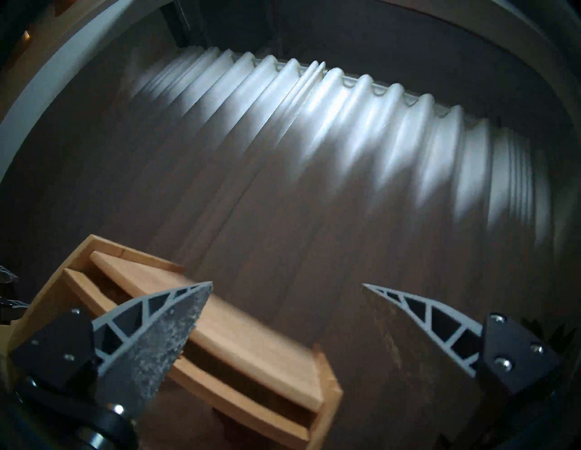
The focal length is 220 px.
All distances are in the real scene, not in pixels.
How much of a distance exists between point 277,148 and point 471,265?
1.254 metres

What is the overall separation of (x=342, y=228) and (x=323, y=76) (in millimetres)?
1257

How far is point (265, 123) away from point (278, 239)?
0.797m

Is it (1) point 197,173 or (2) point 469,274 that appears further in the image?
(1) point 197,173

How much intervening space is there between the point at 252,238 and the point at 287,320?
45.2 cm

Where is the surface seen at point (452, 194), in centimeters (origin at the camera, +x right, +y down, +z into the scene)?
(92.0, -16.2, 113.3)

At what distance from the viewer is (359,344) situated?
3.019 ft

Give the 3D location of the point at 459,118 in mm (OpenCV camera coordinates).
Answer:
(1162, -707, 1290)

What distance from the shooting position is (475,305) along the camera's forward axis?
0.910m

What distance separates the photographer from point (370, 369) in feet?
2.852

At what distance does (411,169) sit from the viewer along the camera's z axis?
1.215 metres

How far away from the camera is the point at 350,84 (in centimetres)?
158.4

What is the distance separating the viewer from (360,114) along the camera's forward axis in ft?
4.736

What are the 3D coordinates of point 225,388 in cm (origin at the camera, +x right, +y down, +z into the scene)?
(-6.3, 17.1, 20.7)

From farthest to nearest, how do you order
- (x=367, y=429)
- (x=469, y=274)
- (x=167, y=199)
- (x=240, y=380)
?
(x=167, y=199)
(x=469, y=274)
(x=367, y=429)
(x=240, y=380)

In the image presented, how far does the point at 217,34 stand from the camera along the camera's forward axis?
2344 mm

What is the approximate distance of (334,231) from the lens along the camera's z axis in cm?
117.0

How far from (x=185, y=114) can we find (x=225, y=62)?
0.706m

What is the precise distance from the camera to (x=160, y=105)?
1.695 metres

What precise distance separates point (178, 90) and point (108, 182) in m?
0.979

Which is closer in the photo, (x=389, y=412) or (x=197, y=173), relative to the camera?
(x=389, y=412)

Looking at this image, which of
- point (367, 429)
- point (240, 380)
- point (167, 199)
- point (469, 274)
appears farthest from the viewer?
point (167, 199)

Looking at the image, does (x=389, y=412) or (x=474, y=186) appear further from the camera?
(x=474, y=186)
